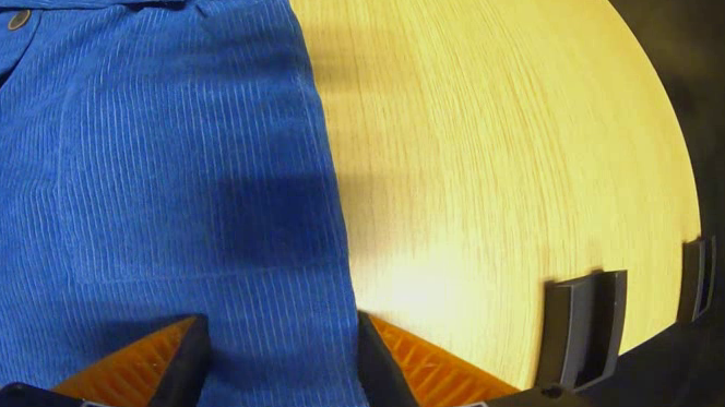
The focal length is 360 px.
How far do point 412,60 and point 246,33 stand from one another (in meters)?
0.088

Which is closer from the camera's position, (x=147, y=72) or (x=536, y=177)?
(x=147, y=72)

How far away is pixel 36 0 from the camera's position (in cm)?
11.7

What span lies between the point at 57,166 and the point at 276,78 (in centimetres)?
11.4

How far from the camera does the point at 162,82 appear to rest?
0.440 ft

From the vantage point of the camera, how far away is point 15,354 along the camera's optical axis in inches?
3.39

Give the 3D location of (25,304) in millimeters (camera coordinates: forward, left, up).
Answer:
(95, 146, -55)

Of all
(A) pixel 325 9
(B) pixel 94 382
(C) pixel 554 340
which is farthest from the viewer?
(A) pixel 325 9

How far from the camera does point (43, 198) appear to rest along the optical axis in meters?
0.107

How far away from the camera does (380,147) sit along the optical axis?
15.7 cm

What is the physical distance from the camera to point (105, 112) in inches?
4.86

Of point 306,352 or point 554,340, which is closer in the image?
point 306,352

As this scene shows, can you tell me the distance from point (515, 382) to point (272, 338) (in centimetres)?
13.0

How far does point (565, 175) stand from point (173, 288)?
0.209m

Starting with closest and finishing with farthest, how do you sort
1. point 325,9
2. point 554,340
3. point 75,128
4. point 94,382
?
point 94,382 → point 75,128 → point 554,340 → point 325,9

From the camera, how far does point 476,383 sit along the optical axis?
0.096 m

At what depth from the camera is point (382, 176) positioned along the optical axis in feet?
0.507

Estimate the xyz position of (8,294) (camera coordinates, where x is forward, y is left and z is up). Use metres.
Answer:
(0.093, 0.158, -0.051)

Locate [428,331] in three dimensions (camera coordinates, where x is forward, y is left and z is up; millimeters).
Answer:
(145, -32, -63)

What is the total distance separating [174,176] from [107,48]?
0.098m

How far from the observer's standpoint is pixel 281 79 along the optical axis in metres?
0.146

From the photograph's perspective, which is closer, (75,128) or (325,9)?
(75,128)

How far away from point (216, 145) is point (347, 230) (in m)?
0.069
